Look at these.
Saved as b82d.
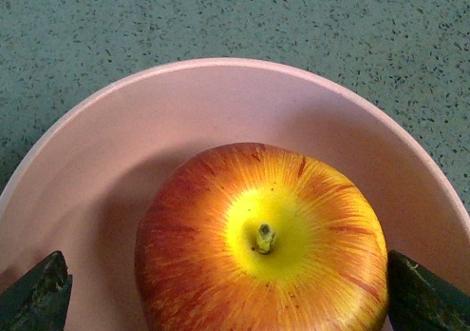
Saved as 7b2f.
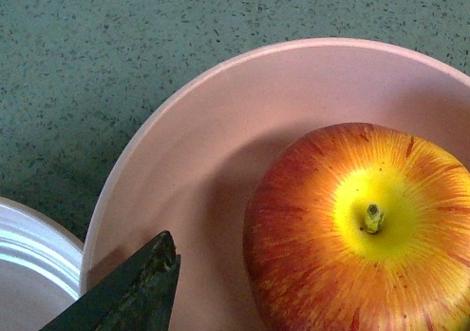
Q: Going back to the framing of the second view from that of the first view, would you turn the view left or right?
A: Left
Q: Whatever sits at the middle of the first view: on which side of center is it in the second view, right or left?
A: Right
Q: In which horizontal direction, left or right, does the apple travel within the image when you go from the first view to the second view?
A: Right
